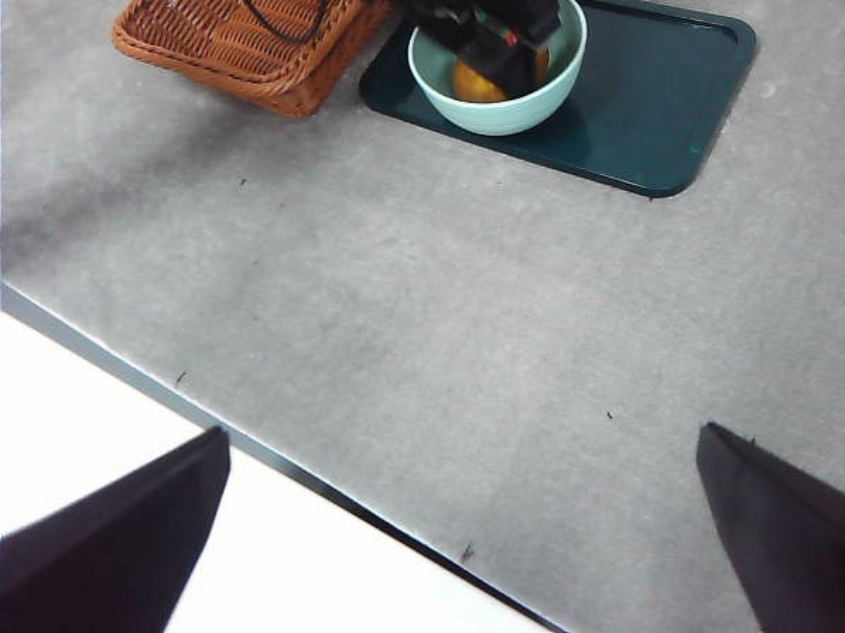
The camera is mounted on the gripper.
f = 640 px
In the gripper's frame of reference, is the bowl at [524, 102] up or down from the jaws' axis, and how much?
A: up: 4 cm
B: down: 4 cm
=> A
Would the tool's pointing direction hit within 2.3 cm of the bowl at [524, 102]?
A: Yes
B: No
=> B
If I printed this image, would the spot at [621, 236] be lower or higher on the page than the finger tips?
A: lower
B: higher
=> B
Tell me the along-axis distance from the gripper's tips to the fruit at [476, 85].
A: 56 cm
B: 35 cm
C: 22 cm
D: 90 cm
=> B
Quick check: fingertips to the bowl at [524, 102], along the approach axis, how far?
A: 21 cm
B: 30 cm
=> B
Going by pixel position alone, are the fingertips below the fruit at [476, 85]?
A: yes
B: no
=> A
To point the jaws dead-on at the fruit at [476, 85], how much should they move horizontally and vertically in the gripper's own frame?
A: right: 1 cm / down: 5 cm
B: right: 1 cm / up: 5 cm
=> B
